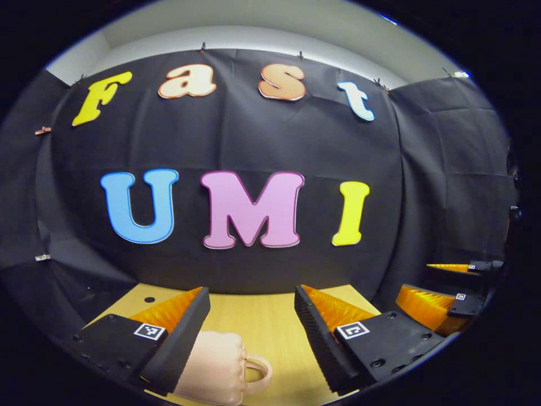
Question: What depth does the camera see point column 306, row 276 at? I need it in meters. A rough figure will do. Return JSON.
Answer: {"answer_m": 0.73}

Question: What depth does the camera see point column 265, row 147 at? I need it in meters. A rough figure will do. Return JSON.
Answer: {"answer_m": 0.60}

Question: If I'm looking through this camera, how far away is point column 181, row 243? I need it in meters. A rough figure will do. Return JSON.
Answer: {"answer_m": 0.63}

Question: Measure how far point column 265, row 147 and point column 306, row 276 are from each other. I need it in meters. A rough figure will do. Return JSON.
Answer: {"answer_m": 0.62}

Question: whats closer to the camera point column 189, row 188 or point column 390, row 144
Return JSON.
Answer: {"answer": "point column 189, row 188"}

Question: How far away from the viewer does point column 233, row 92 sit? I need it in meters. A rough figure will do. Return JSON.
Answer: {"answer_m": 0.56}

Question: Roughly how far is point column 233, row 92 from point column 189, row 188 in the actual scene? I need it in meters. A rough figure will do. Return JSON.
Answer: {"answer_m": 0.45}

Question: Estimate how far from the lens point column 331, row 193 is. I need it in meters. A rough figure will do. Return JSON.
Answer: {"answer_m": 0.69}

